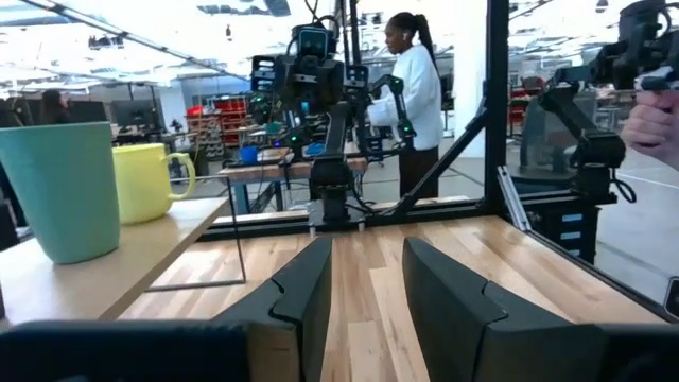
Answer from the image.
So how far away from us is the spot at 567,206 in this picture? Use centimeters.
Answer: 78.8 centimetres
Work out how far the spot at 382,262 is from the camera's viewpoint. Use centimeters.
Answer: 59.7 centimetres
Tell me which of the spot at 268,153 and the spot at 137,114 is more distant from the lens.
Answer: the spot at 137,114
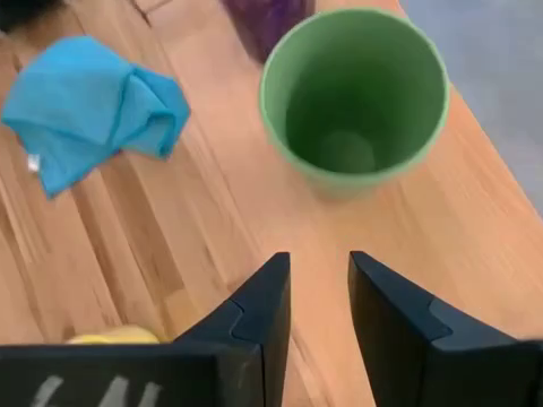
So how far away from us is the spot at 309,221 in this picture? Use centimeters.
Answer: 43.1 centimetres
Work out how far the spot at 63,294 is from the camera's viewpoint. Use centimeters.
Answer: 45.9 centimetres
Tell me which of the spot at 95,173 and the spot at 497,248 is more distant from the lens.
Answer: the spot at 95,173
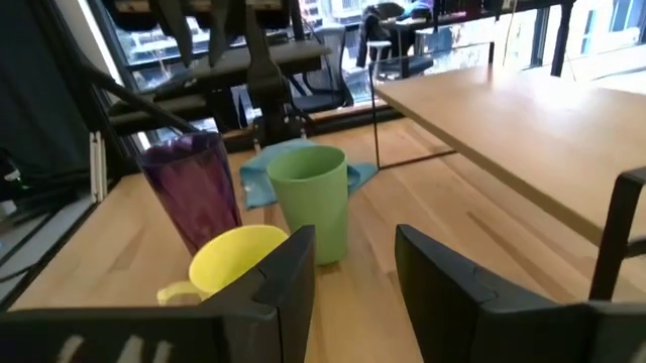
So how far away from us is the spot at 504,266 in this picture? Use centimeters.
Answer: 34.5 centimetres
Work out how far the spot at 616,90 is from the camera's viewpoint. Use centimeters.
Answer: 33.9 centimetres
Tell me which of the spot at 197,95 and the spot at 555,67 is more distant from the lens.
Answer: the spot at 555,67
